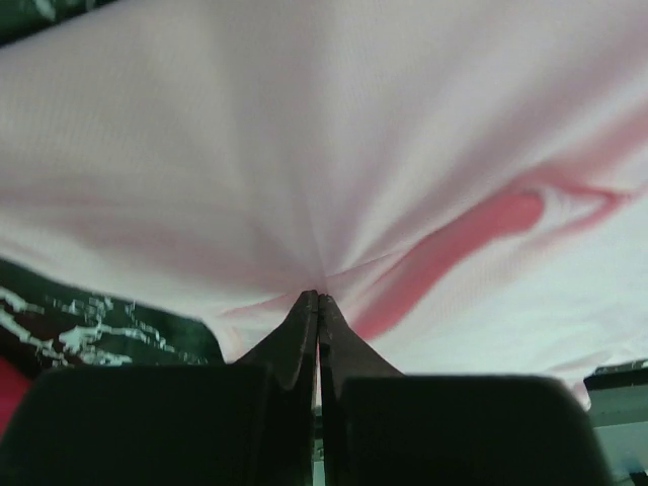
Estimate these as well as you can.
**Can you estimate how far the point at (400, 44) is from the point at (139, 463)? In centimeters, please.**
It's about 11 cm.

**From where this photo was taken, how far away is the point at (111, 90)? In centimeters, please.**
I'd estimate 11 cm.

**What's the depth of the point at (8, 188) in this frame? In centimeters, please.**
13 cm.

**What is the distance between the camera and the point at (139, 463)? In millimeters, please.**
The point at (139, 463) sits about 29 mm away.

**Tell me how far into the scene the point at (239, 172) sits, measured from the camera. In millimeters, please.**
135 mm or so.

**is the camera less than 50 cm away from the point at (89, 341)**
yes

